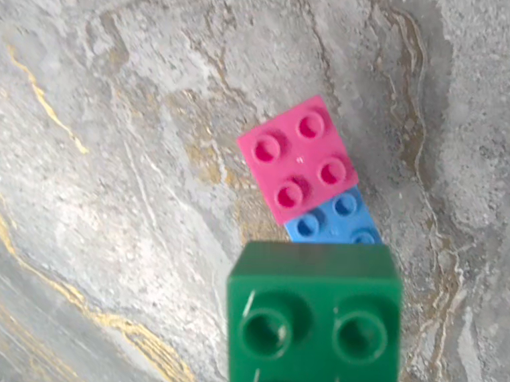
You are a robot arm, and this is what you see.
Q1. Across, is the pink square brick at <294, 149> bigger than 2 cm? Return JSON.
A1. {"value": true}

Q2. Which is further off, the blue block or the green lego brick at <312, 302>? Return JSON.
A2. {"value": "blue block"}

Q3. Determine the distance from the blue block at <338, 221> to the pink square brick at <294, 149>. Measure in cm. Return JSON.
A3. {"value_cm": 3.3}

